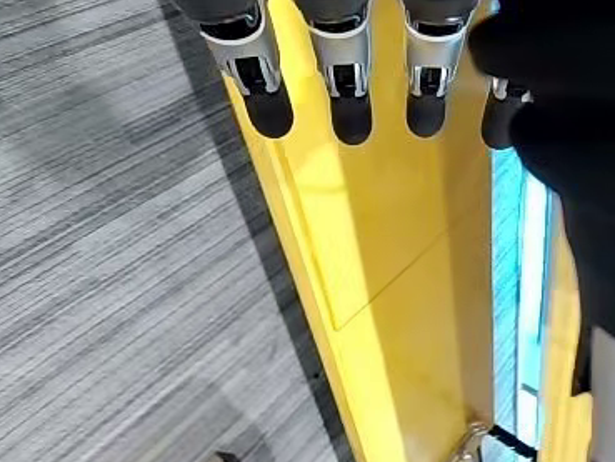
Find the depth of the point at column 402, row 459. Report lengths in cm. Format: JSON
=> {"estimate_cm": 100.6}
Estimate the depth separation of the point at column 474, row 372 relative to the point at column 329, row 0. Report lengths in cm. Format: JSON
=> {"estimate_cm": 99.0}
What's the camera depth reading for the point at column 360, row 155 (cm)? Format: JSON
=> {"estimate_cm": 68.4}
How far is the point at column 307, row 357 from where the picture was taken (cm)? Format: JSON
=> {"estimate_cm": 102.0}
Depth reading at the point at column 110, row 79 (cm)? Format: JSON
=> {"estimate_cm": 66.4}
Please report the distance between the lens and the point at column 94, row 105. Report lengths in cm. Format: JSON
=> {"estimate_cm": 66.1}
